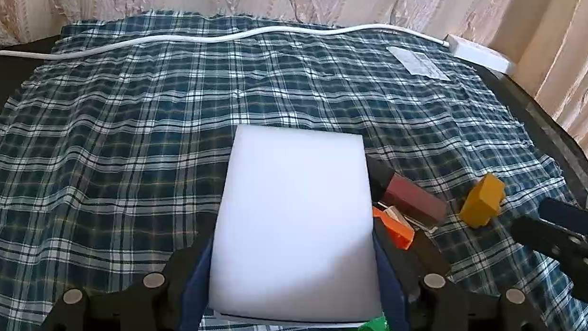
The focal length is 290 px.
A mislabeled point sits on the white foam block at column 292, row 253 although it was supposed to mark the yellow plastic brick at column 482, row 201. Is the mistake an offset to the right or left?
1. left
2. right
1.
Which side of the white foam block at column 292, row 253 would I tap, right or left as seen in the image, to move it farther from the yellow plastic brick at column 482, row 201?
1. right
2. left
1.
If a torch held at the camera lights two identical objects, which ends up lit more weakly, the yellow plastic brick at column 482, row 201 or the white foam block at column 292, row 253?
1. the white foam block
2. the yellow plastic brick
2.
